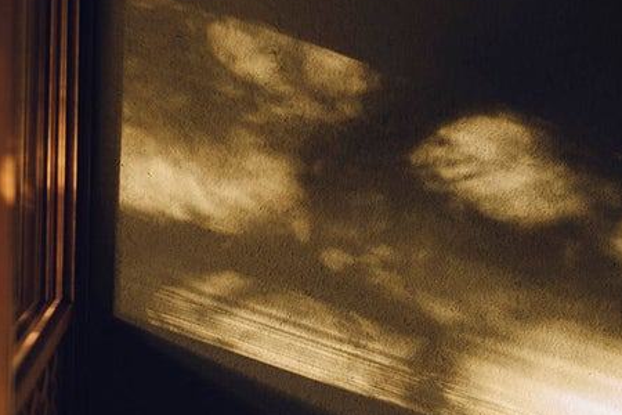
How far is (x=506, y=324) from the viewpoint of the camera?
2918mm

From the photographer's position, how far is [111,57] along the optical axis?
9.05 feet

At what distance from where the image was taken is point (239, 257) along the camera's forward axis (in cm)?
284

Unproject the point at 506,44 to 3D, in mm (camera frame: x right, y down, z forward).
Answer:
(487, -408, 2859)

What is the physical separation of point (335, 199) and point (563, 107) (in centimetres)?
62

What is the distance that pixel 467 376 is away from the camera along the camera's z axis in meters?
2.92

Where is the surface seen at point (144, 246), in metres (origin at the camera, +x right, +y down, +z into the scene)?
(-0.42, 0.10, 2.83)

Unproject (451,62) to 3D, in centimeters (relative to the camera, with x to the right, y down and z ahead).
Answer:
(35, -36, 285)

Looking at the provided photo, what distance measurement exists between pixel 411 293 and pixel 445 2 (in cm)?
74

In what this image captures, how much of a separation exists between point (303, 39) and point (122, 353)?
923 millimetres

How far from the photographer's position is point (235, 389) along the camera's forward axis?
2885 mm

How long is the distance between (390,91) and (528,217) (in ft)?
1.57

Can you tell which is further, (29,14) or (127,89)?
(127,89)

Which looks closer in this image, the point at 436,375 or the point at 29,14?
the point at 29,14

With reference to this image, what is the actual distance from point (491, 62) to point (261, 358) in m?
0.95

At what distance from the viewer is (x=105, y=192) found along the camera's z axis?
2.80m

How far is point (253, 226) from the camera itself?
2.84m

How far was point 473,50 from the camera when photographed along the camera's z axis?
285cm

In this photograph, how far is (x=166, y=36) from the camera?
277 cm

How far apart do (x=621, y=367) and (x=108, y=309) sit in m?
1.32
